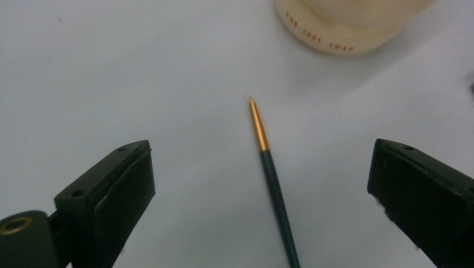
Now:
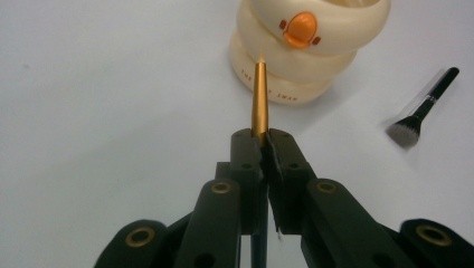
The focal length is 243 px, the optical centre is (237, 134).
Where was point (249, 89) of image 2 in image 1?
[295, 37]
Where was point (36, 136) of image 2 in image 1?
[78, 95]
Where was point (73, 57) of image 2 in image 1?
[102, 6]
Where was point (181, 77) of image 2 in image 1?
[216, 24]
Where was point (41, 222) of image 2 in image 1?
hidden
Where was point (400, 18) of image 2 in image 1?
out of view
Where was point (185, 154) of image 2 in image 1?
[220, 114]
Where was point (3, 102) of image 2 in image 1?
[46, 59]
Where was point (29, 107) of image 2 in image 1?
[69, 65]
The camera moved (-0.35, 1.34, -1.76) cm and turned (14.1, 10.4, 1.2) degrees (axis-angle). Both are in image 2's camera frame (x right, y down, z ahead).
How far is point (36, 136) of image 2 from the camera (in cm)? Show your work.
Match in image 1: (78, 95)
Lens distortion: small
With the camera's turn undone = (78, 95) rotated by (-14.1, -10.4, -1.2) degrees = (7, 158)
Shift in x = 7 - 36 = -29 px
Pixels from centre = 7 - 237 = -230 px
Depth = (focal length × move right - pixels from centre × move ahead) / shift = (243 × (-0.35) - (-230) × (-1.76)) / (-29) = (-85.05 - 404.8) / (-29) = -489.85 / (-29) = 16.9 cm
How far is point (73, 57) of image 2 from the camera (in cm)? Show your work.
Match in image 1: (102, 6)
Lens distortion: small
With the camera's turn undone = (102, 6) rotated by (-14.1, -10.4, -1.2) degrees = (52, 68)
Shift in x = 52 - 73 = -21 px
Pixels from centre = 52 - 237 = -185 px
Depth = (focal length × move right - pixels from centre × move ahead) / shift = (243 × (-0.35) - (-185) × (-1.76)) / (-21) = (-85.05 - 325.6) / (-21) = -410.65 / (-21) = 19.6 cm
